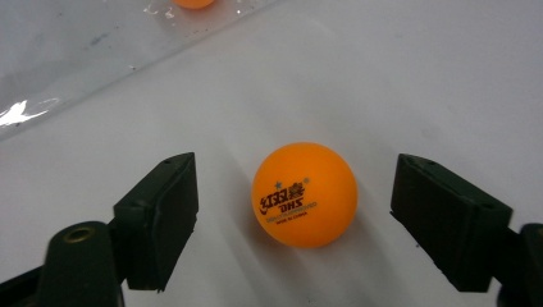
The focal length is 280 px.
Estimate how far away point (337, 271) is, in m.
0.113
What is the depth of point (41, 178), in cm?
13.2
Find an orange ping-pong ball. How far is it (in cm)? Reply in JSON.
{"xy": [305, 193], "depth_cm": 8.8}
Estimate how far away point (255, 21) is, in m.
0.169
